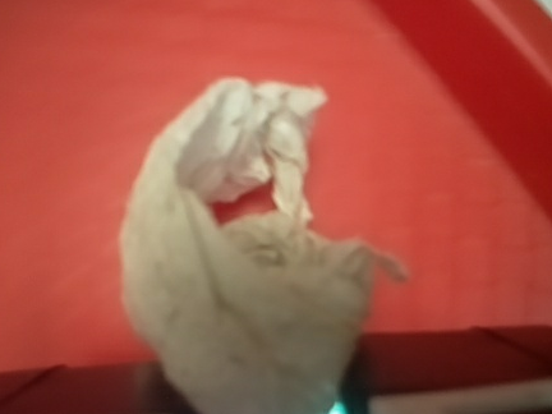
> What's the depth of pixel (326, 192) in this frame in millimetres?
92 mm
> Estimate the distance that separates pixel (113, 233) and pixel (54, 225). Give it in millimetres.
13 mm
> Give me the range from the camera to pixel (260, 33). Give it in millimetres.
95 mm
